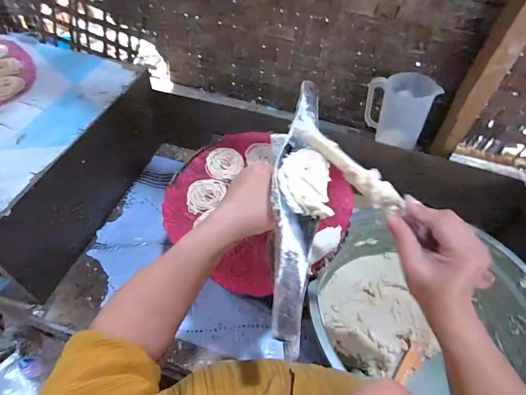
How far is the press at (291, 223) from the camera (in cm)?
32.6
